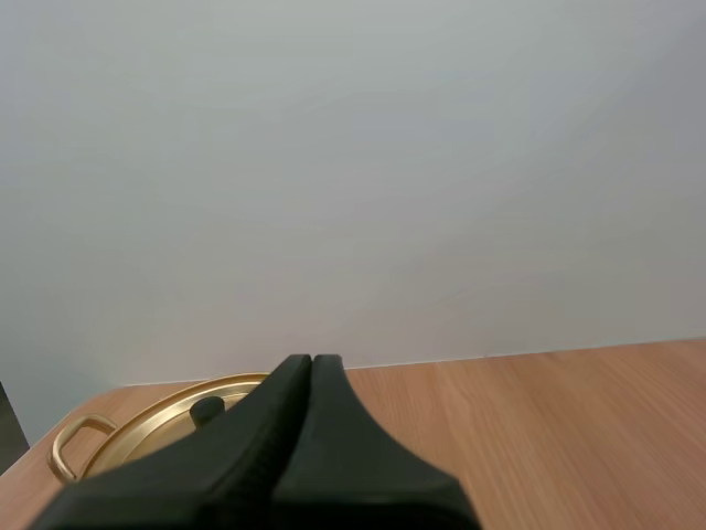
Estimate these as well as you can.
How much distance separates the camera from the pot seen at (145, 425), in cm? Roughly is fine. 32
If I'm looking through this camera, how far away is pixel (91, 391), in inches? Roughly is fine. 21
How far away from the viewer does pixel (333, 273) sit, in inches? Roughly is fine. 19
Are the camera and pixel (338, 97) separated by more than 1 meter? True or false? False
